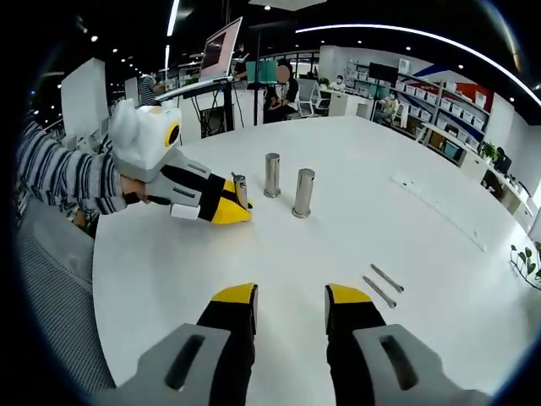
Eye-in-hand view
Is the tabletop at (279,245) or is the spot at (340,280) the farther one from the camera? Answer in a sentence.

In terms of distance to the camera, between the tabletop at (279,245) and the spot at (340,280) the larger belongs to the tabletop at (279,245).

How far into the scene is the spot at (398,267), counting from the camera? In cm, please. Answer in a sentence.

The estimated depth of the spot at (398,267) from the camera is 17.9 centimetres.

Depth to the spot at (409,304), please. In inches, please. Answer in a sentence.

The range from the camera to the spot at (409,304) is 5.5 inches.

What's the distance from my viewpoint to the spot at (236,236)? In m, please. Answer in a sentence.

The distance from the camera to the spot at (236,236) is 0.211 metres.

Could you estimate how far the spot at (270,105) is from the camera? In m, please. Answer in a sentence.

Relative to the camera, the spot at (270,105) sits at a depth of 2.002 metres.

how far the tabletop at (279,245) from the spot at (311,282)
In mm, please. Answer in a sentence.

The straight-line distance between the tabletop at (279,245) and the spot at (311,282) is 58 millimetres.

